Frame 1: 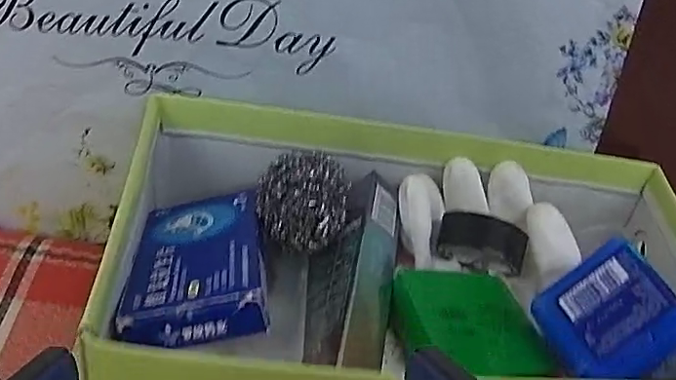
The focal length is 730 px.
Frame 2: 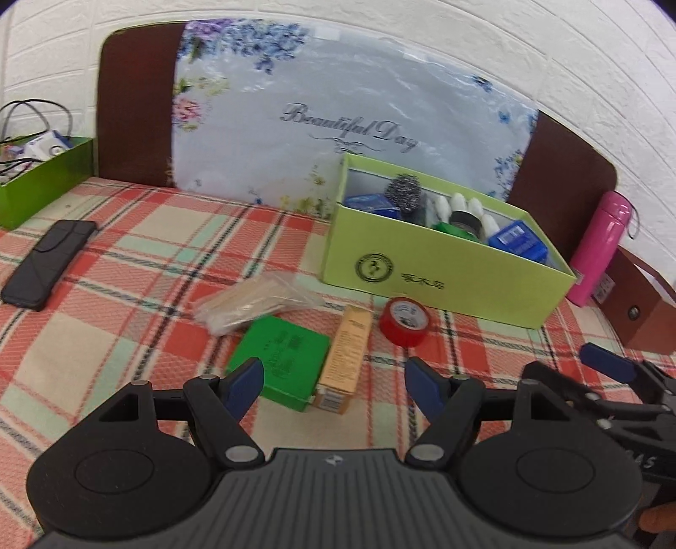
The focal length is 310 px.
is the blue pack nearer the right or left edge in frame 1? left
